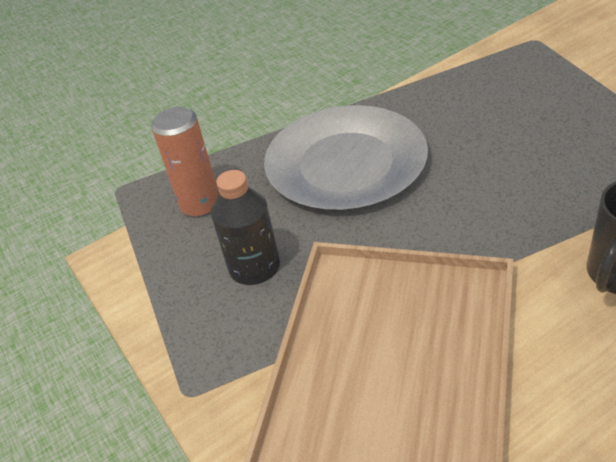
[request] i need the depth for the bottle located at (244, 230)
[meters] No need to be exact.
[reply] 0.7 m
[request] Give me the depth of the plate located at (346, 157). [meters] No need to be exact.
[reply] 0.9 m
[request] Looking at this photo, is the can located at (185, 159) farther from the camera than the spot at pixel (276, 125)?
[reply] nope
